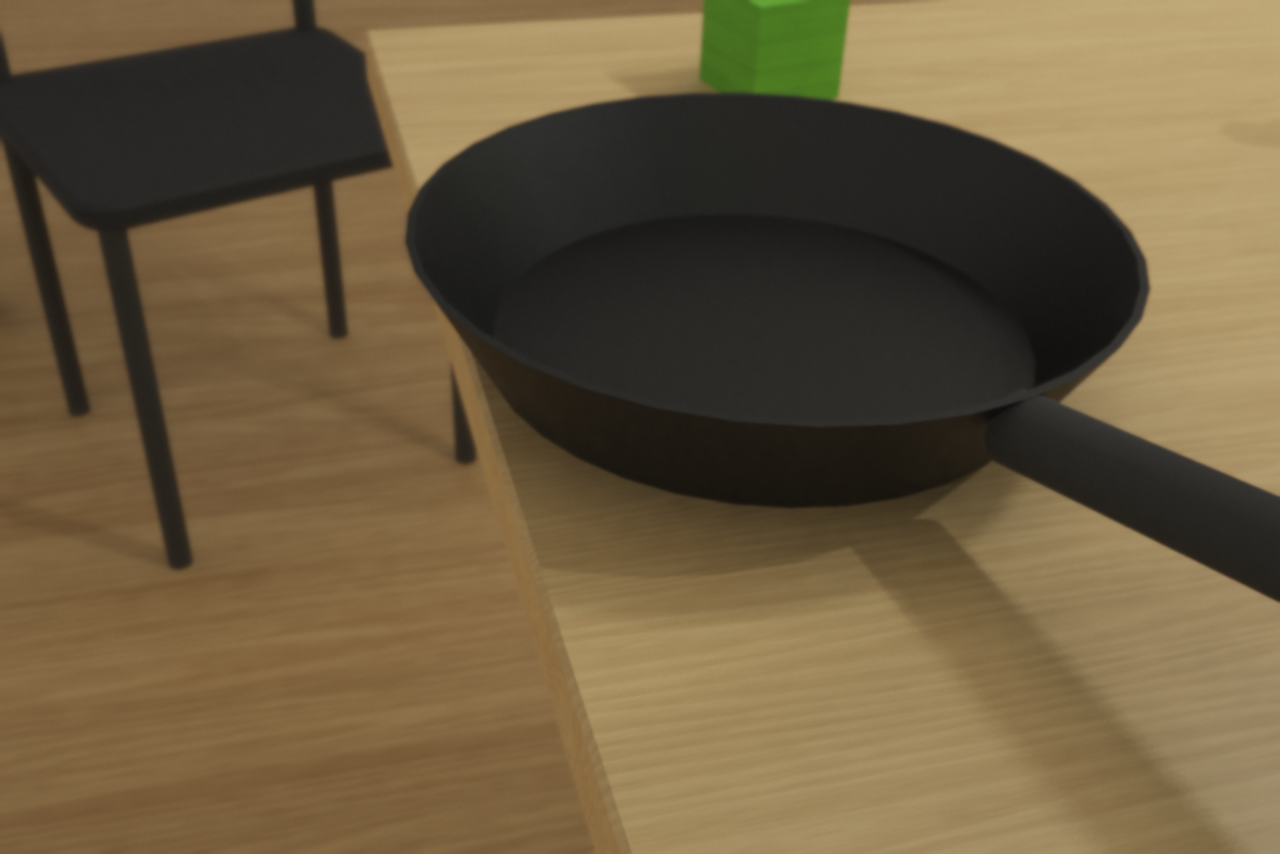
Can you see whether the pan at pixel (810,310) or pixel (902,105) is farther from the camera?
A. pixel (902,105)
B. the pan at pixel (810,310)
Answer: A
Relative to pixel (910,133), how far back does pixel (43,348) sit?
A. 141.7 cm
B. 251.8 cm
C. 447.5 cm
D. 795.3 cm
Answer: A
How much distance separates the camera from pixel (725,28)?
A. 30.8 cm
B. 64.8 cm
Answer: B
How far does the camera sit from pixel (350,386)?
A. 277.5 cm
B. 128.1 cm
C. 188.5 cm
Answer: C
So how far is pixel (910,133) from the pan at pixel (810,310)?
A. 34.1 cm
B. 9.8 cm
C. 18.3 cm
D. 63.6 cm
Answer: B
How much more remote from the camera is pixel (1156,177) than pixel (734,368)?
A. 15.4 cm
B. 29.4 cm
Answer: A
